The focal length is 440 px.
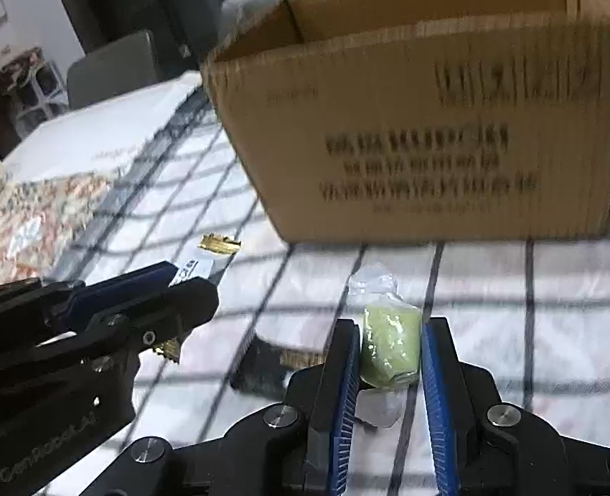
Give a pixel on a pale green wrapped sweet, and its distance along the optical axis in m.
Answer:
[389,347], 0.122 m

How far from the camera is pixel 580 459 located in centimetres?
6.1

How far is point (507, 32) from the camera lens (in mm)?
162

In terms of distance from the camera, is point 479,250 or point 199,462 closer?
point 199,462

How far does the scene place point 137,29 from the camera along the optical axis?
175.5cm

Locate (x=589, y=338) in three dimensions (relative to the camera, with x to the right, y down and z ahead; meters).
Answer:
(0.149, 0.052, 0.198)

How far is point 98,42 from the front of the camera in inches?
71.75

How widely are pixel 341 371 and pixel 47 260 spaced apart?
50.3cm

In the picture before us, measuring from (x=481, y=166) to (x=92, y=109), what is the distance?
0.974 meters

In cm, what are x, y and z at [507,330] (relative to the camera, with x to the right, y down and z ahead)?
(11.0, 4.8, 22.4)

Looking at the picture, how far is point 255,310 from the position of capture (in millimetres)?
305

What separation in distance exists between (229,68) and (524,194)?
18.2cm

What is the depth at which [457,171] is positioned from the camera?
233mm

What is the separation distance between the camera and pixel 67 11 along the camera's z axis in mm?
1643

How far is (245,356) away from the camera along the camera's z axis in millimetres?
268

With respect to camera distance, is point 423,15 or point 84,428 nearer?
point 84,428

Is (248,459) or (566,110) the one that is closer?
(248,459)

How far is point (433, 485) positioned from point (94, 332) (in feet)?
0.529
